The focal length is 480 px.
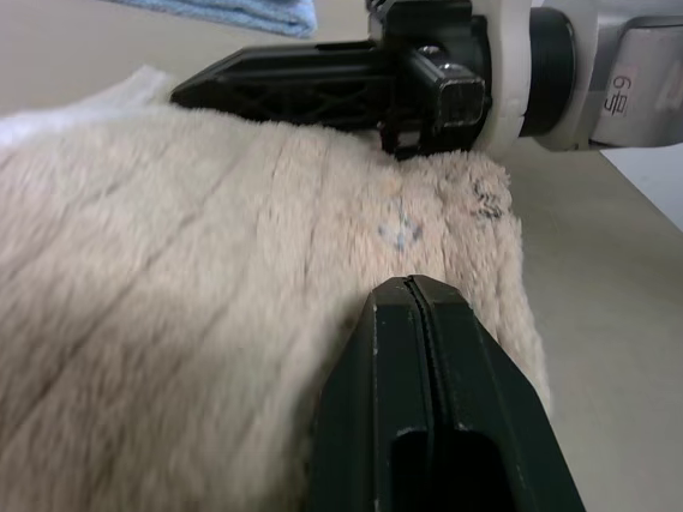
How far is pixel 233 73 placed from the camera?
0.143 m

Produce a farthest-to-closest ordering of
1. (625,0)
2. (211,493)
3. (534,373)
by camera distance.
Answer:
(625,0), (534,373), (211,493)

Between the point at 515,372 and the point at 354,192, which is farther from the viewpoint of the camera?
the point at 354,192

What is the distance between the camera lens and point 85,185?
3.48 inches

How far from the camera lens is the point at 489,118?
0.151 meters

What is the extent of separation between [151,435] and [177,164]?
2.53 inches

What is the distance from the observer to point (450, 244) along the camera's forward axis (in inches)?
4.42

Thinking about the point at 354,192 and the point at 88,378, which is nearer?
the point at 88,378

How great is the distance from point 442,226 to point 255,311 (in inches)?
2.20

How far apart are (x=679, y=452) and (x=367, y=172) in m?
0.099

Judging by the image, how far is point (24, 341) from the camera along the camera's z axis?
0.219 ft

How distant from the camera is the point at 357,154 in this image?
0.465 feet

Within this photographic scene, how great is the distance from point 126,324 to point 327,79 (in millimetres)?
103

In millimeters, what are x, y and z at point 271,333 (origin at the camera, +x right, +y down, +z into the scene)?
(-12, 13, 80)

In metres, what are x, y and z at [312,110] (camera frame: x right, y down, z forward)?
(-0.009, -0.047, 0.151)

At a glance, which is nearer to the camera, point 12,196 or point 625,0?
point 12,196

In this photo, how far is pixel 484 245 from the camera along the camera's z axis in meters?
0.110

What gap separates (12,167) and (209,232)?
0.036m

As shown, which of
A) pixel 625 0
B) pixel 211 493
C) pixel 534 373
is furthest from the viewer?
pixel 625 0

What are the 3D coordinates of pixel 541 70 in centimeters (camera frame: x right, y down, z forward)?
(6.6, -6.2, 15.2)

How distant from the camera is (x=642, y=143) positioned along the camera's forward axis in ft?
0.539

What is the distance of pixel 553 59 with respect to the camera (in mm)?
152
